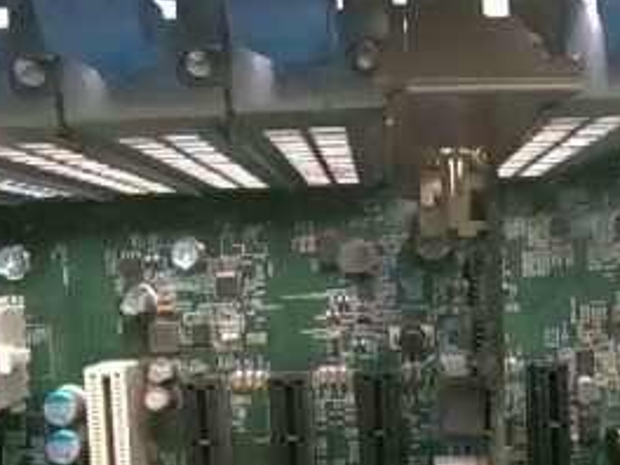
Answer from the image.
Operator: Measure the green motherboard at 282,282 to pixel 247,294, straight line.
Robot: 0.9 cm
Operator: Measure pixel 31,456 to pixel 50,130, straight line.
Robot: 12.9 cm
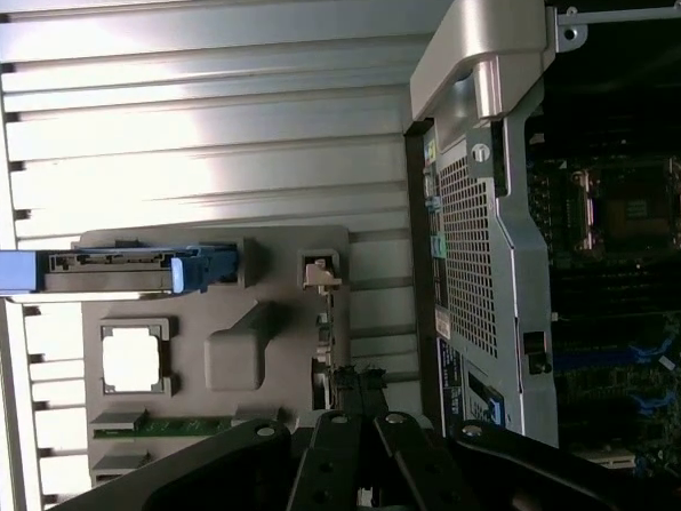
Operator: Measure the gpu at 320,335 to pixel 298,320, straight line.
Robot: 7.4 cm
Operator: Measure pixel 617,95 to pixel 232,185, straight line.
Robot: 31.4 cm
